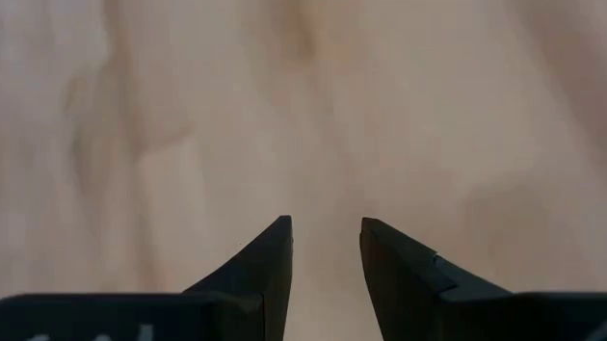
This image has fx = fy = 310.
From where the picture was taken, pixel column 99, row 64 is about 0.222 metres away.
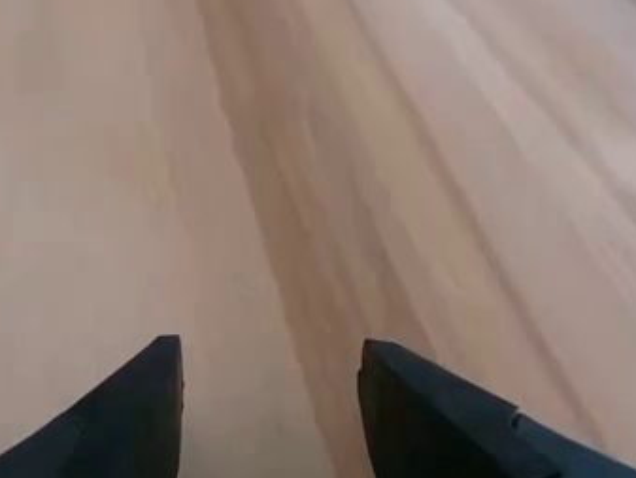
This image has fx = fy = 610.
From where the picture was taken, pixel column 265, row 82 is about 0.185 metres away.
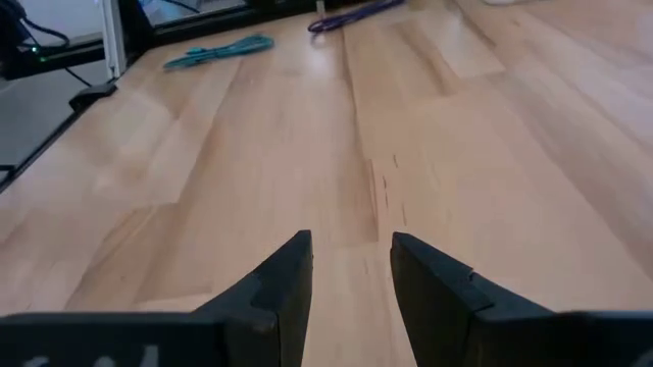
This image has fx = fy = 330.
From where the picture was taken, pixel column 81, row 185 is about 0.287 metres away.
